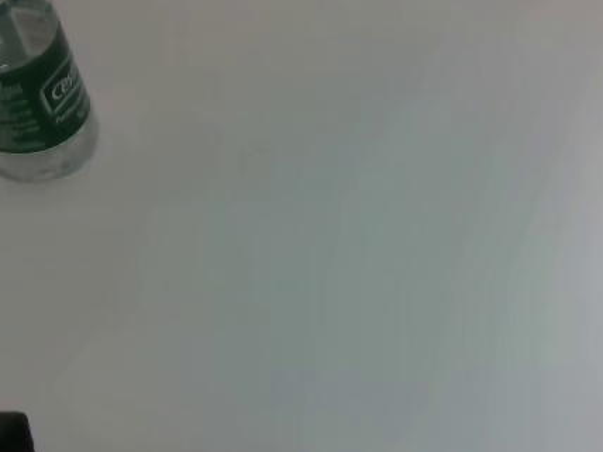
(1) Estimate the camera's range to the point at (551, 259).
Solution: 41.1 cm
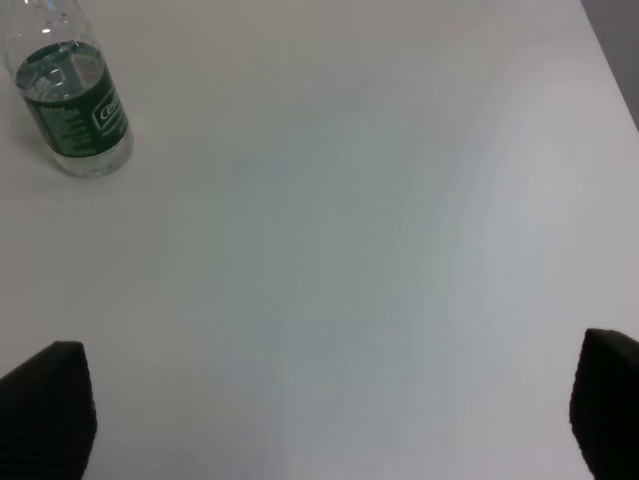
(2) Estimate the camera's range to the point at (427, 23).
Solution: 55.8 cm
